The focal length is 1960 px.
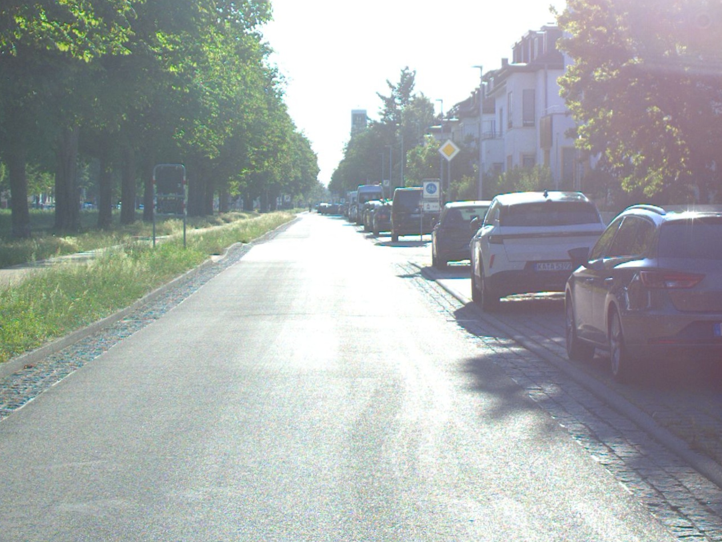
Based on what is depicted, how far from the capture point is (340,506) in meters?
9.36

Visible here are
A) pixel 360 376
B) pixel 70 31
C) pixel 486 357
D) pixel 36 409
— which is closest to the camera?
pixel 36 409

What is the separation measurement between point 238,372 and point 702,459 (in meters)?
5.77

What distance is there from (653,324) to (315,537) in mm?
6965

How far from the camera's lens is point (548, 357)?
1876 cm

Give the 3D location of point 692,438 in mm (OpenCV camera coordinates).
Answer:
(2075, 1041, 12284)

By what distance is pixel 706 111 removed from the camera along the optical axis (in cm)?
4044

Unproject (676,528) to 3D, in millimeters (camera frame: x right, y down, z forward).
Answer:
(1484, 1204, 9251)

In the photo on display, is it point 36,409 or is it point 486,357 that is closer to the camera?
point 36,409

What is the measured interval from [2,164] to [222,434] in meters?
40.0

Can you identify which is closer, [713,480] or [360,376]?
[713,480]

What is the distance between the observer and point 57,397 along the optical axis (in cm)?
1445

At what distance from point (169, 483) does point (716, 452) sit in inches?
135

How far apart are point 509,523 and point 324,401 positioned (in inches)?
199

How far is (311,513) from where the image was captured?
363 inches

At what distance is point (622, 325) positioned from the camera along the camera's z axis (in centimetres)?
1629

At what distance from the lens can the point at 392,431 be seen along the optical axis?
12485 mm

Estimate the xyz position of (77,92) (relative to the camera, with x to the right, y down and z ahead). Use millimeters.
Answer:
(-8429, -5284, 58101)

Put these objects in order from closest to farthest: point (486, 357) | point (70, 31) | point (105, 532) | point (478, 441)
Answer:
point (105, 532) < point (478, 441) < point (486, 357) < point (70, 31)

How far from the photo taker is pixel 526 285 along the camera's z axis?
26.4 metres

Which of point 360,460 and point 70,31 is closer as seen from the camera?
point 360,460

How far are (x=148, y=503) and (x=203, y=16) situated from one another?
153ft

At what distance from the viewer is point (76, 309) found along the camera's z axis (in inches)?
889
